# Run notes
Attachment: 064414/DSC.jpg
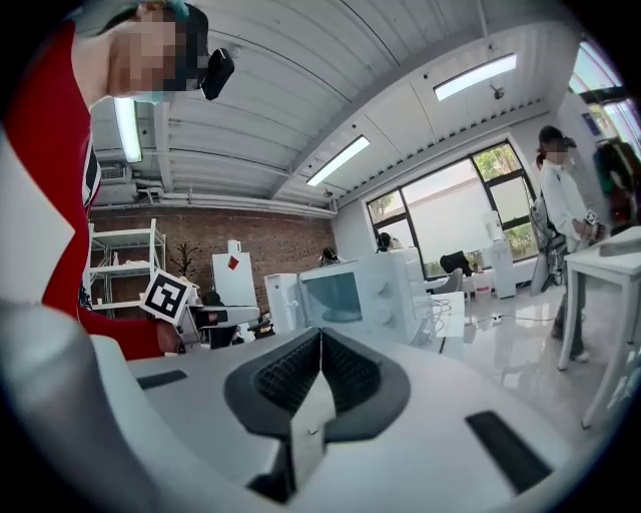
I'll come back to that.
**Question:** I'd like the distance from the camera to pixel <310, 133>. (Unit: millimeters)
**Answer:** Approximately 1747mm.

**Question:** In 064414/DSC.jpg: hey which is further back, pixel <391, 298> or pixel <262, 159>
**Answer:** Looks like pixel <262, 159>.

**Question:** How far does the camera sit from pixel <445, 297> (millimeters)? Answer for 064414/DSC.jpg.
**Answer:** Roughly 562mm.

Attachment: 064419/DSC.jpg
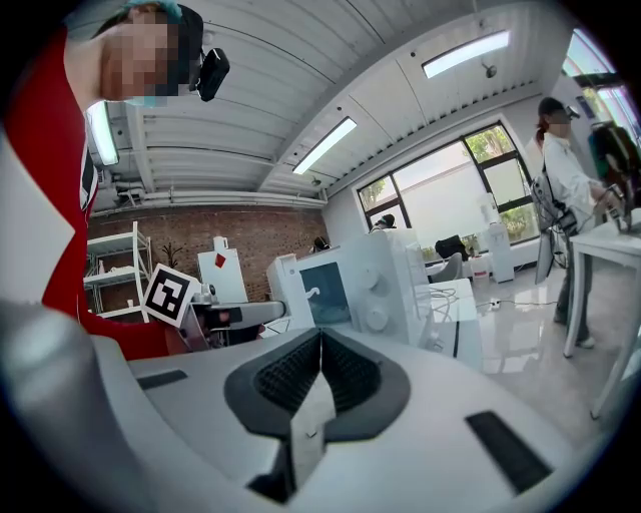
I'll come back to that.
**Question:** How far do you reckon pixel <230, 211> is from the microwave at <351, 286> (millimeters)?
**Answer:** About 2934mm.

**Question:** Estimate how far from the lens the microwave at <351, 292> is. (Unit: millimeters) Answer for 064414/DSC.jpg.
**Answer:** The camera is 455mm from the microwave at <351, 292>.

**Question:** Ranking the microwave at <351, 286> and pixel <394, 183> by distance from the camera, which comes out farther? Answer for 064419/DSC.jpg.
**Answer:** Pixel <394, 183> lies farther out.

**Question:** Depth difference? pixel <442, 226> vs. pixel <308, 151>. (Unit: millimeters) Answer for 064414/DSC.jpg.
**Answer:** 579mm, approximately.

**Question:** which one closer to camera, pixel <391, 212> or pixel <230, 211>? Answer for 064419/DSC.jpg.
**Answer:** Pixel <230, 211> is the nearer one.

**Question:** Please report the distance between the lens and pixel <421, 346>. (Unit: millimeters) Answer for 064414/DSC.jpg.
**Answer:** Depth: 291mm.

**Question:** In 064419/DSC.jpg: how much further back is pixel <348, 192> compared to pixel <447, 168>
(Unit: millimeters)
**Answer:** Depth difference is 1319mm.

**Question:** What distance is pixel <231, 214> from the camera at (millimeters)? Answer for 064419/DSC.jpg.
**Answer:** About 2508mm from the camera.

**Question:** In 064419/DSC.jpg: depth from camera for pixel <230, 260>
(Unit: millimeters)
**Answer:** 1844mm, roughly.

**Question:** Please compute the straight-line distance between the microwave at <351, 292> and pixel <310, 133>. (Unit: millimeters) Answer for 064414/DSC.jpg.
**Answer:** 2213mm or so.

